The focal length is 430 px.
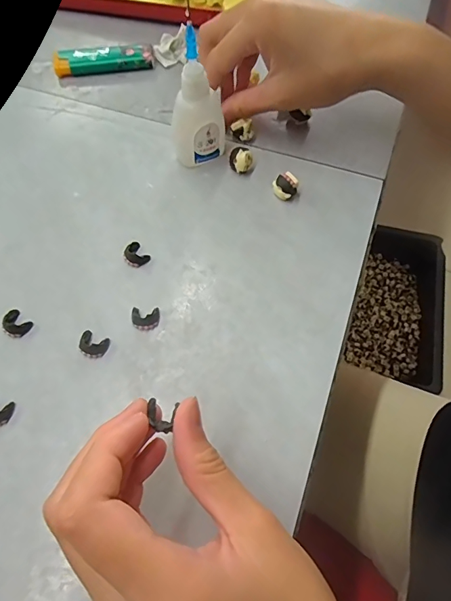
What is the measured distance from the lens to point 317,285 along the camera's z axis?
26.5 cm

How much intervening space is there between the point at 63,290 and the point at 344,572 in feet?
1.193

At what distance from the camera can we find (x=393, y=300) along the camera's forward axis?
105.6cm

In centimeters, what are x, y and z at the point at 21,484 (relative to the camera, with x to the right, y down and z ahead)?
(-10.0, 9.0, 21.1)

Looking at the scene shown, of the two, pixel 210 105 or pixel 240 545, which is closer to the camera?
pixel 240 545

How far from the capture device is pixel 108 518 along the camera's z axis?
0.418ft

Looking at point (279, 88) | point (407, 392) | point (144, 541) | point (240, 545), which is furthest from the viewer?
point (407, 392)

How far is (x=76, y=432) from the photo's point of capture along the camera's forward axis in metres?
0.221

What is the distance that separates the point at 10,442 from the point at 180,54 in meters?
0.317

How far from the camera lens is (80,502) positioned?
0.127 metres

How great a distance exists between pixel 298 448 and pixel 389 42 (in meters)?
0.231

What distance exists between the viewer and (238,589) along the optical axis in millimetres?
135

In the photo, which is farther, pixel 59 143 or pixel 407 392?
pixel 407 392

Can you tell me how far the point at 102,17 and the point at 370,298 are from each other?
861 mm

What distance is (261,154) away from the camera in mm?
310

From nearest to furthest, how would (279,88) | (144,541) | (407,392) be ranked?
(144,541) < (279,88) < (407,392)

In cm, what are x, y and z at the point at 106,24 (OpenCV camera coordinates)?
(-10.6, -24.7, 38.3)

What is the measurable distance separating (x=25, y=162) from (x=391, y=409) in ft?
1.259

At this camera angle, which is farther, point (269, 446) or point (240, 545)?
point (269, 446)

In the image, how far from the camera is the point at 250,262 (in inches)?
10.66

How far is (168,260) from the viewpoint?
27.1 cm

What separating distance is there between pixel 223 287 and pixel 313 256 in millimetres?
62

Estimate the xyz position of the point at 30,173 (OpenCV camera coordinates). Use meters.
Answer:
(-0.137, -0.089, 0.301)
